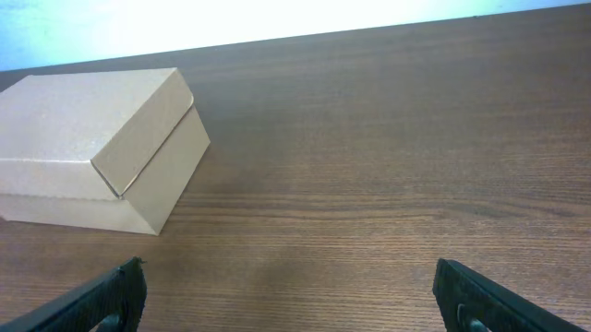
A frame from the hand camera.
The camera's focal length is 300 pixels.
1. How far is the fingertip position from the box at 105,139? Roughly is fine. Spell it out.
twenty centimetres
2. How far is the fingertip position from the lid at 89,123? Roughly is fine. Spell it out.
twenty-four centimetres
